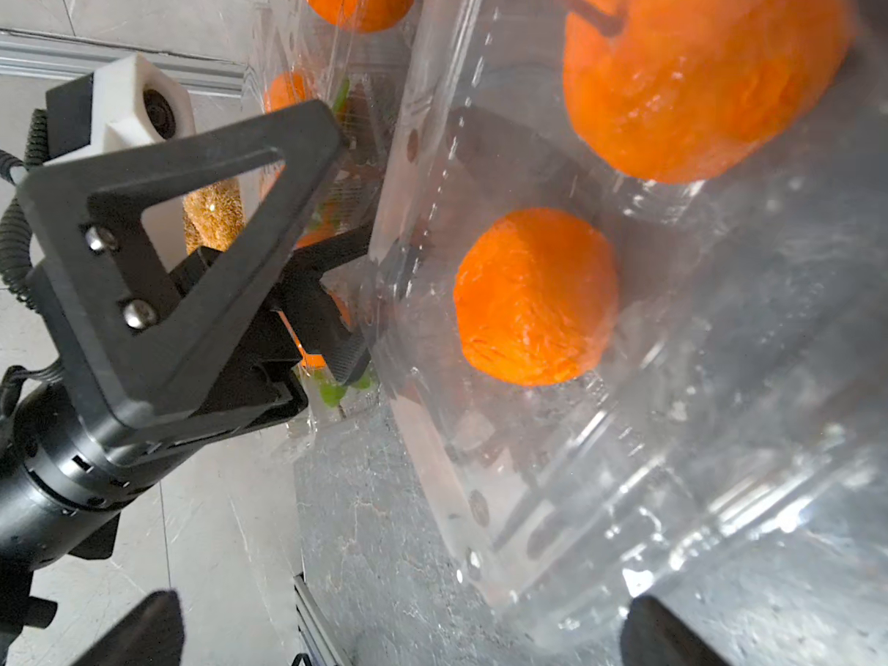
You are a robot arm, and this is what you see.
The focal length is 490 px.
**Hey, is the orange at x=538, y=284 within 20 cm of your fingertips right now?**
yes

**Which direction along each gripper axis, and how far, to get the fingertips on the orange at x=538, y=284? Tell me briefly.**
It's 3.8 cm right, 3.5 cm up and 7.7 cm forward.

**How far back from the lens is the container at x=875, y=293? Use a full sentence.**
The distance from the camera to the container at x=875, y=293 is 10.7 cm.

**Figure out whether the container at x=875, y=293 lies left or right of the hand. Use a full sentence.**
Aligning the TCP with the container at x=875, y=293 requires a shift to the right.

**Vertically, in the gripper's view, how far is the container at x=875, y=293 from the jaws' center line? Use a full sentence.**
Looking through the wrist camera, the vertical separation between the gripper's forward line and the container at x=875, y=293 is 4.8 cm up.

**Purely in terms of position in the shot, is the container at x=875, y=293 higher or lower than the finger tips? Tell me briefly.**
In the shot, the container at x=875, y=293 appears higher than the finger tips.

